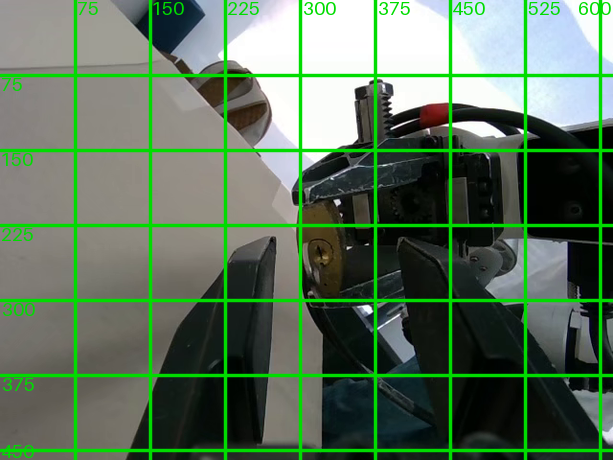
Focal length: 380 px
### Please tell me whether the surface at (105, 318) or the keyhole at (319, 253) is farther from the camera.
surface at (105, 318)

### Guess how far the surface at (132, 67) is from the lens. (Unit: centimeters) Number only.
49.4

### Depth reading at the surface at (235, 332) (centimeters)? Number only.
6.4

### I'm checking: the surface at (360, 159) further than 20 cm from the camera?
Nope

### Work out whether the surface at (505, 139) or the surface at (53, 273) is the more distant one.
surface at (53, 273)

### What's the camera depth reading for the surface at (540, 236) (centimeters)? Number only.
16.0

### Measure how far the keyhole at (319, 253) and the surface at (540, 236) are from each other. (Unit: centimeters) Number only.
10.6

